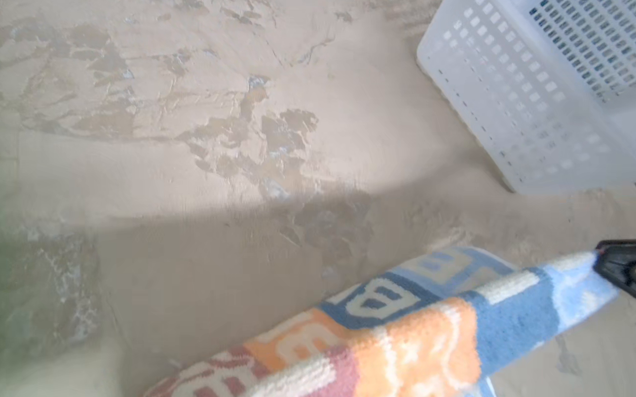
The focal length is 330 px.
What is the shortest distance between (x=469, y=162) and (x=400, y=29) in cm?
17.3

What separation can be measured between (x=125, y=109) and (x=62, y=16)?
9.1cm

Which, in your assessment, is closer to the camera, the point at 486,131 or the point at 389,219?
the point at 389,219

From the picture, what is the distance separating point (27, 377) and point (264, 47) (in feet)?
0.998

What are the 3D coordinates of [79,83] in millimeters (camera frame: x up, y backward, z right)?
(80, -213, -174)

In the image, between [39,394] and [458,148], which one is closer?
[39,394]

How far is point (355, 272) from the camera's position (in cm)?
27.5

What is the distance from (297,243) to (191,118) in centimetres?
12.4

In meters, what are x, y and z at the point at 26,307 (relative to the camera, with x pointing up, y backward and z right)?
(-0.057, -0.151, -0.161)

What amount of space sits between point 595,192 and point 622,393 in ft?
0.753

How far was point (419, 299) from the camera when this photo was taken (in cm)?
22.4

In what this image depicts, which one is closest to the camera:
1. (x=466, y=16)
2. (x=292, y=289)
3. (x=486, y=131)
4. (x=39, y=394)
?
(x=39, y=394)

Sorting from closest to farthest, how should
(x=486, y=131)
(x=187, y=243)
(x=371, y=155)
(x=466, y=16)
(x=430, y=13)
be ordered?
(x=187, y=243) < (x=371, y=155) < (x=466, y=16) < (x=486, y=131) < (x=430, y=13)

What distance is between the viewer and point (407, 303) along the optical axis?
22.1cm

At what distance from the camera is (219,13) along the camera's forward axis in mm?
311

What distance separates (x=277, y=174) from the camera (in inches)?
10.73

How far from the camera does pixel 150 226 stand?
0.666 feet

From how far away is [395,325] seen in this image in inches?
5.68

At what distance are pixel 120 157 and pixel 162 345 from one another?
0.123 m

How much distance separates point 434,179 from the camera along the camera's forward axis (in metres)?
0.368

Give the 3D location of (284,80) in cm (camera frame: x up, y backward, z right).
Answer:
(10.4, -31.7, -3.5)

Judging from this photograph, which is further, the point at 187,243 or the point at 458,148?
the point at 458,148

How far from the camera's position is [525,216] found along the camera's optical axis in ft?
1.369
